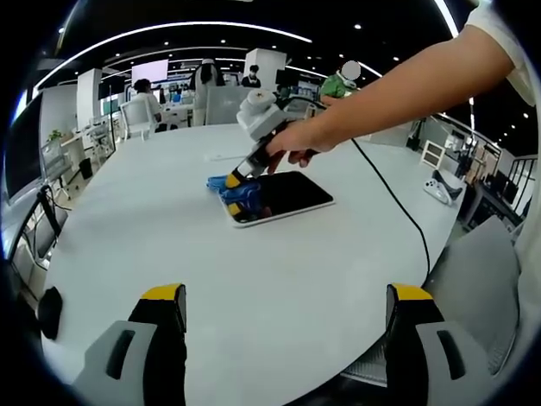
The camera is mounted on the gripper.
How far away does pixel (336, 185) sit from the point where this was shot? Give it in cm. 48.0 centimeters.
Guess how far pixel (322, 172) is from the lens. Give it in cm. Pixel (322, 172) sits about 54.5 centimeters away.
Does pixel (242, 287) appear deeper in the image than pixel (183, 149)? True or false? False
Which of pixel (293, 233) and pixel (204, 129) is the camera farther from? Pixel (204, 129) is deeper.
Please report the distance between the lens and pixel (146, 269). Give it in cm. Maybe 21.4 centimeters.
